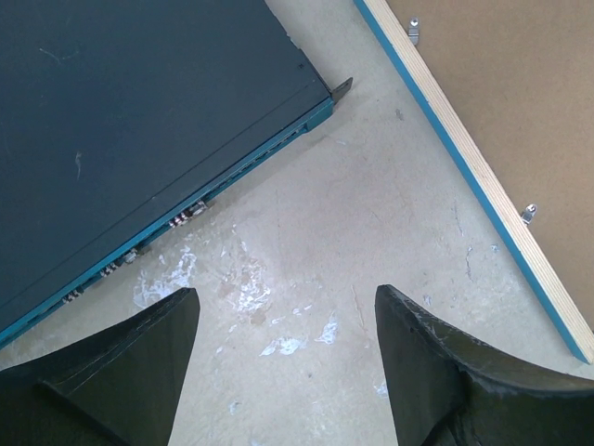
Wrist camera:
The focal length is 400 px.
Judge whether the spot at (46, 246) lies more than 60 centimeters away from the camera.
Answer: no
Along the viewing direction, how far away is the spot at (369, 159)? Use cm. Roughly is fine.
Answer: The depth is 33 centimeters.
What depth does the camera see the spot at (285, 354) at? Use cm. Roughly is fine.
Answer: Approximately 34 centimeters.
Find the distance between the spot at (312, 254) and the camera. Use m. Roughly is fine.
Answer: Roughly 0.34 meters from the viewpoint.
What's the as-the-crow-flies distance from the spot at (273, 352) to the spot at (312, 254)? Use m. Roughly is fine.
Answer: About 0.09 meters.
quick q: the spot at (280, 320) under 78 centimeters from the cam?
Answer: yes
